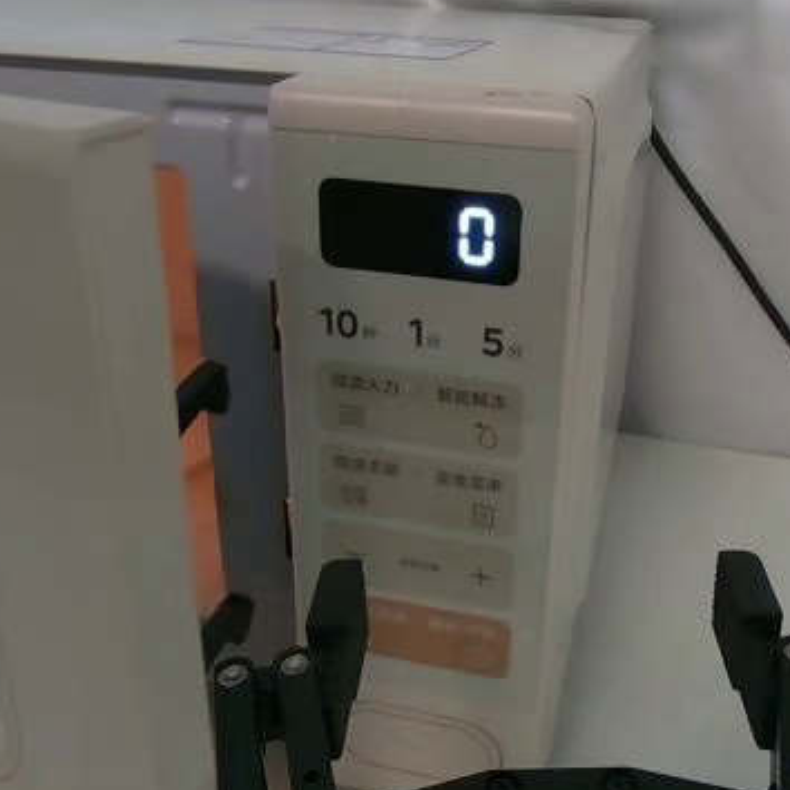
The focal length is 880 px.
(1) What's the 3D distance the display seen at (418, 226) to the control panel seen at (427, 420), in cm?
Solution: 5.5cm.
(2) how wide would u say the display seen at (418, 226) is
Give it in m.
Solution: 0.023m.
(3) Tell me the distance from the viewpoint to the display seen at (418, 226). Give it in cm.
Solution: 21.9cm.
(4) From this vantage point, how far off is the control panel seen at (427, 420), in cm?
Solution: 23.9cm.
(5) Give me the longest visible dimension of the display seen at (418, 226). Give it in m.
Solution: 0.052m.
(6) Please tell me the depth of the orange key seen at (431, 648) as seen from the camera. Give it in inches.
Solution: 10.5in.
